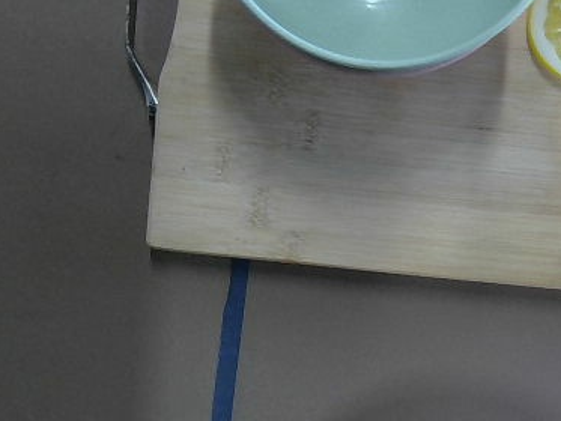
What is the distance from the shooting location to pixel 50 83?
1.108 feet

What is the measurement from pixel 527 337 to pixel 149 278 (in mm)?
188

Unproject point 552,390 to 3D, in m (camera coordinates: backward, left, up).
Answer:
(-0.337, -0.137, -0.090)

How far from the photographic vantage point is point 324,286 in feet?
1.11

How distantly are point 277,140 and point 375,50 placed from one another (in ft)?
0.25

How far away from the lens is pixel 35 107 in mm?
338

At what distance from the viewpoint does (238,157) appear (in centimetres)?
32.6

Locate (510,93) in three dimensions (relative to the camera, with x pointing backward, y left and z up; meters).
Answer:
(-0.324, -0.109, 0.055)

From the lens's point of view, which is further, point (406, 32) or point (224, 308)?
point (224, 308)

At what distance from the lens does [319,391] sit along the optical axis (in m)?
0.34

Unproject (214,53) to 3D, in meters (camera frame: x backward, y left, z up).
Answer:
(-0.325, 0.030, 0.072)

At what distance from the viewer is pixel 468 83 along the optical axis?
324 millimetres

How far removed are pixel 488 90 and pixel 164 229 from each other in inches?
6.51

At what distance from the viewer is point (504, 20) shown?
0.807 feet

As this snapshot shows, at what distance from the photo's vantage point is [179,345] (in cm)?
34.0

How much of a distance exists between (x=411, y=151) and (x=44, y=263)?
7.20 inches

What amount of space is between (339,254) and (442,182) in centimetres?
6.0

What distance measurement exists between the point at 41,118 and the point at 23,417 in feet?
0.47

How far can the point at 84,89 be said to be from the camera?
338 mm

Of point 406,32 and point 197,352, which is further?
point 197,352
